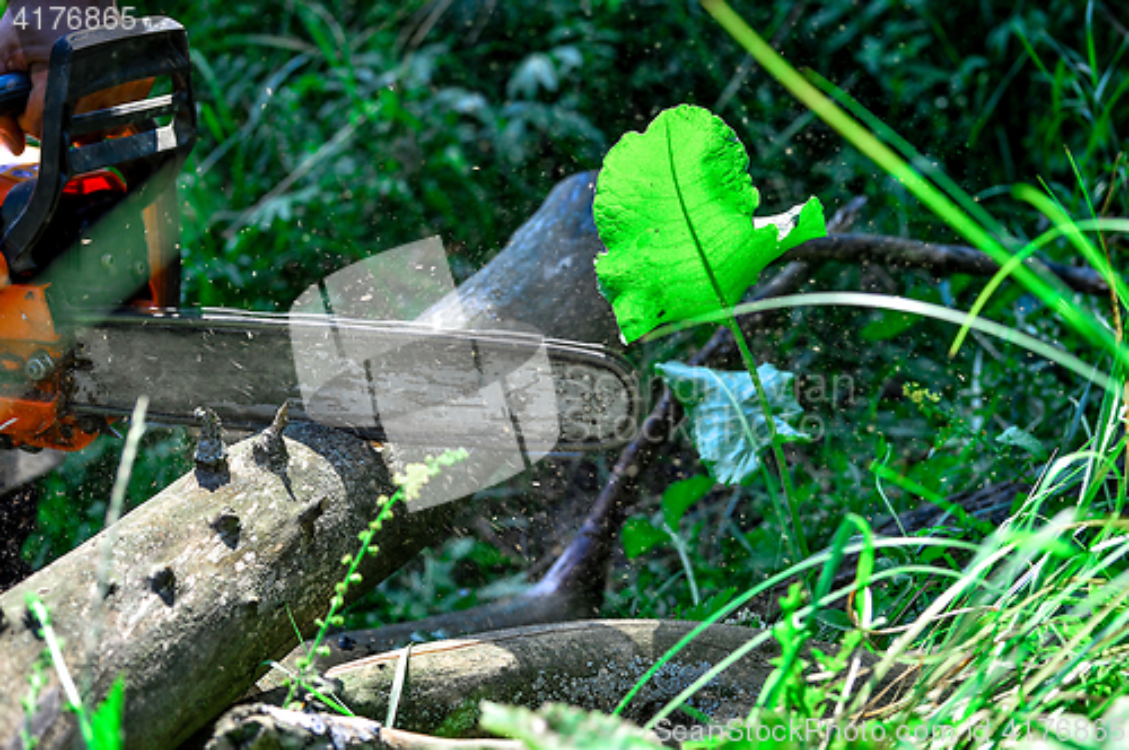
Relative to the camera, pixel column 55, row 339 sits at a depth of 33.1 in.
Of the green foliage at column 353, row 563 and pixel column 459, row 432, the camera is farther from pixel column 459, row 432.
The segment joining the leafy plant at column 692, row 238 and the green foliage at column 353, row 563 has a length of 12.1 in.
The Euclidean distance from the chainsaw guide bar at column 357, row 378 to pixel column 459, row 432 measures 3.5 in.
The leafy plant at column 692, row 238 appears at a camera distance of 27.9 in.
